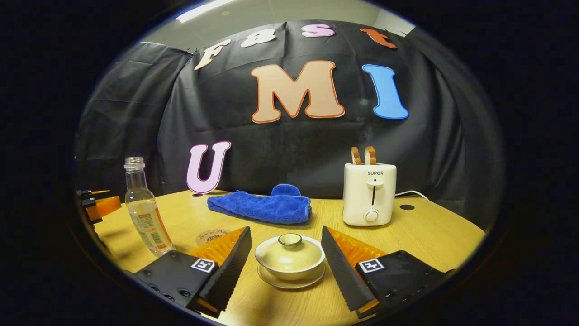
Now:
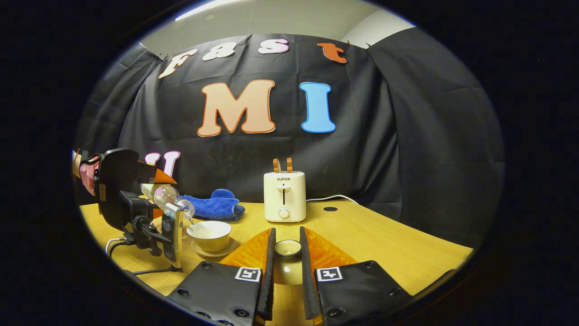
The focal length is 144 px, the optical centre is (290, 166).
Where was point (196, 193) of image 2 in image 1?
[250, 188]
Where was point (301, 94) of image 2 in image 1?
[366, 76]
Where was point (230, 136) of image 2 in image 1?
[291, 122]
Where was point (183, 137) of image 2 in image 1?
[235, 125]
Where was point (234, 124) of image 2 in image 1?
[296, 108]
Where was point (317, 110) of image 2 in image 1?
[386, 94]
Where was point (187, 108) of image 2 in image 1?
[237, 94]
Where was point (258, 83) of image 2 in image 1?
[316, 63]
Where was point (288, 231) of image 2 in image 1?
[376, 238]
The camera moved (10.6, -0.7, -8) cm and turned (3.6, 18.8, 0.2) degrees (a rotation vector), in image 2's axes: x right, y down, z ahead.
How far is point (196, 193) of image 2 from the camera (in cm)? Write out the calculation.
In image 1: (250, 188)
Lens distortion: too large to triangulate
Depth ~ 63.2 cm
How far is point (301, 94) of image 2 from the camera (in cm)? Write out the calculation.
In image 1: (366, 76)
Lens distortion: too large to triangulate
Depth ~ 63.8 cm
